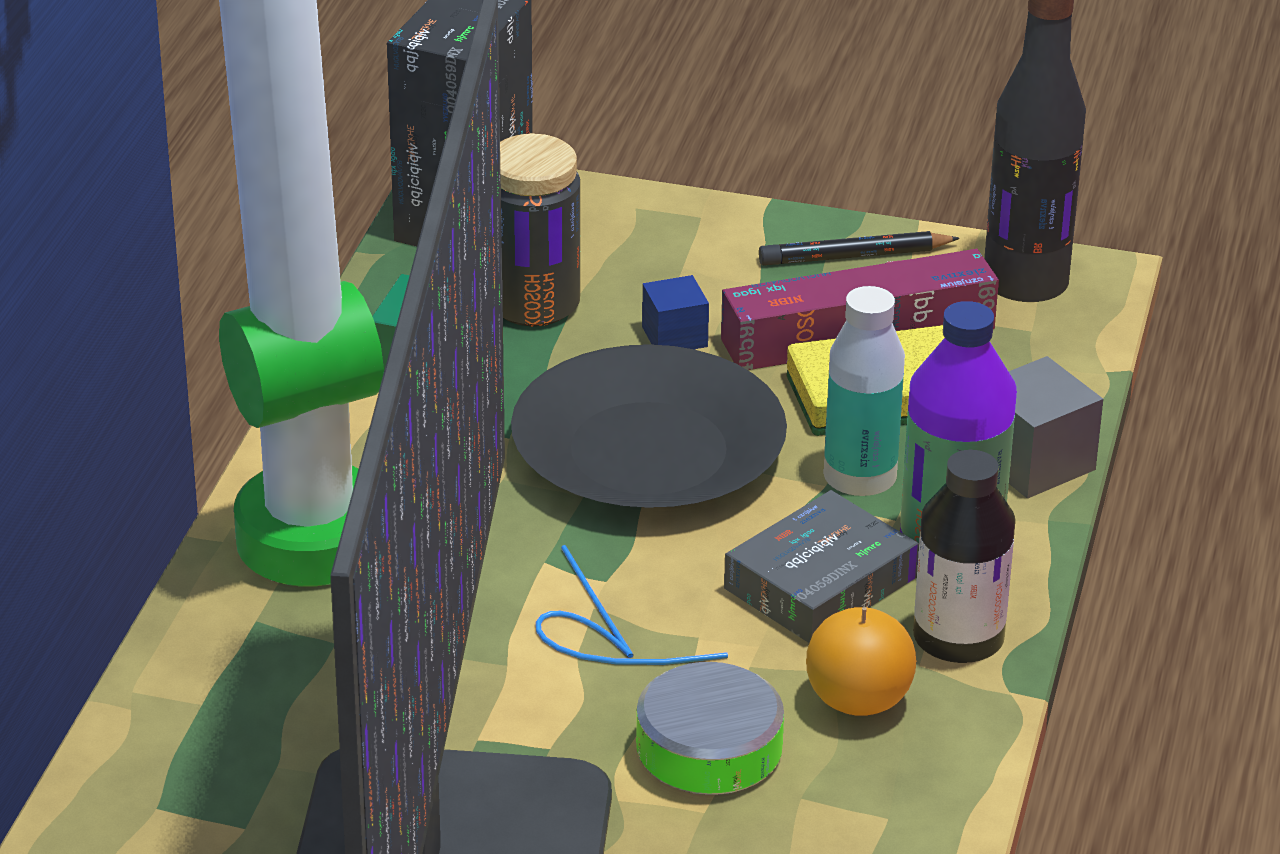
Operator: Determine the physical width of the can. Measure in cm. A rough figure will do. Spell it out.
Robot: eight centimetres
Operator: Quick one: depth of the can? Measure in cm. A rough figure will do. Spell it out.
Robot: two hundred one centimetres
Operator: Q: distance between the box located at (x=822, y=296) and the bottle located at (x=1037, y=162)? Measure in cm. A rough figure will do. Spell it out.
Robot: seventeen centimetres
